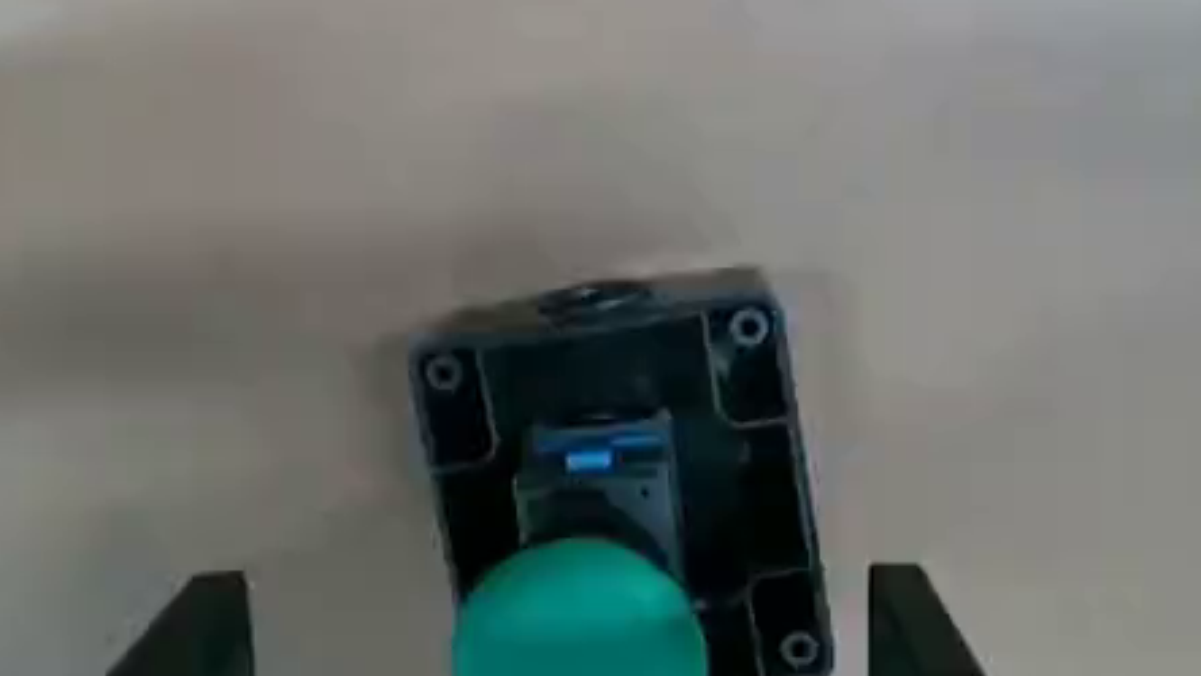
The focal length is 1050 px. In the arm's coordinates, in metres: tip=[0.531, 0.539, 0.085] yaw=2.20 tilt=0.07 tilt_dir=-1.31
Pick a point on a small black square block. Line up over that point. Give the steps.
Small black square block: at (623, 463)
Spot straight below the gripper: (580, 540)
Error right in the image ≈ 0.006 m
Error up in the image ≈ 0.004 m
Image right, in the arm's axes = (cos(yaw), sin(yaw)) = (cos(2.20), sin(2.20)) = (-0.589, 0.808)
Image up, in the arm's axes = (-sin(yaw), cos(yaw)) = (-0.808, -0.589)
Move = error right * image right + error up * image up = 0.006 * (-0.589, 0.808) + 0.004 * (-0.808, -0.589) = (-0.007, 0.002) m
New position = tip + move = (0.531, 0.539) + (-0.007, 0.002) = (0.524, 0.541) m
Length of the move = sqrt((-0.007)^2 + 0.002^2) = 0.007 m
Already lined up (within 0.02 m)? 0.007 < 0.02, so yes
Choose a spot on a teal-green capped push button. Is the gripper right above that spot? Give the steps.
Teal-green capped push button: at (580, 658)
Spot straight below the gripper: (580, 540)
Error right in the image ≈ 0.000 m
Error up in the image ≈ -0.016 m
Image right, in the arm's axes = (cos(yaw), sin(yaw)) = (cos(2.20), sin(2.20)) = (-0.589, 0.808)
Image up, in the arm's axes = (-sin(yaw), cos(yaw)) = (-0.808, -0.589)
Move = error right * image right + error up * image up = 0.000 * (-0.589, 0.808) + (-0.016) * (-0.808, -0.589) = (0.013, 0.009) m
New position = tip + move = (0.531, 0.539) + (0.013, 0.009) = (0.544, 0.548) m
Length of the move = sqrt(0.013^2 + 0.009^2) = 0.016 m
Lined up (within 0.02 m)? 0.016 < 0.02, so yes
